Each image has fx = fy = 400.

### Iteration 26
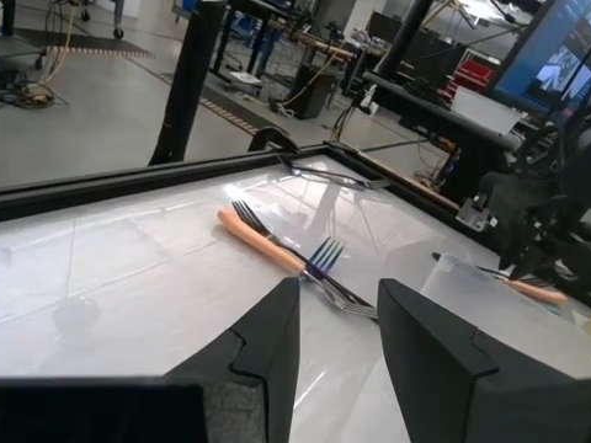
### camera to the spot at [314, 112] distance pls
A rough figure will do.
17 feet.


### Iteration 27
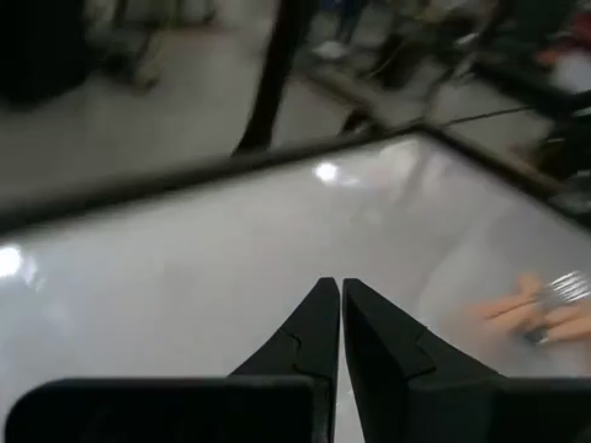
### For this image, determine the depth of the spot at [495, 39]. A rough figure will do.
4 feet.

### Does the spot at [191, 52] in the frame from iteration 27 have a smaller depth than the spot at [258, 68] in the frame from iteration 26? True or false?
True.

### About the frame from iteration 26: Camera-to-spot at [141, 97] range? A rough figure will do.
11 feet.

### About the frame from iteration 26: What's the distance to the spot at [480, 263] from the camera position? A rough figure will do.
2 feet.

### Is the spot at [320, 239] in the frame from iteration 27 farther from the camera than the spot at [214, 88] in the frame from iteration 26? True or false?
False.

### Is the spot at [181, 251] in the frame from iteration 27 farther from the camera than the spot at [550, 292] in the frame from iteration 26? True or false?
False.

